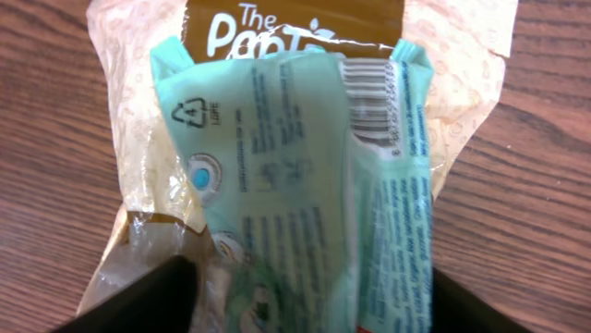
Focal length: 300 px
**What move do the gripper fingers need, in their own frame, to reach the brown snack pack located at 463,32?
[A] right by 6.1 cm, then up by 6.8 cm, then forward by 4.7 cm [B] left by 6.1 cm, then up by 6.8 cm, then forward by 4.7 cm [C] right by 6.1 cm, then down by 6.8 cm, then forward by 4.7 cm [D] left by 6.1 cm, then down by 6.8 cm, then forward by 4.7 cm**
A

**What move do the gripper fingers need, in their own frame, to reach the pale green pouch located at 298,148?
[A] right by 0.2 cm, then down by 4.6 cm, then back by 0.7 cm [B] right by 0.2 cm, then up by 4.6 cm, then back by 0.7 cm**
B

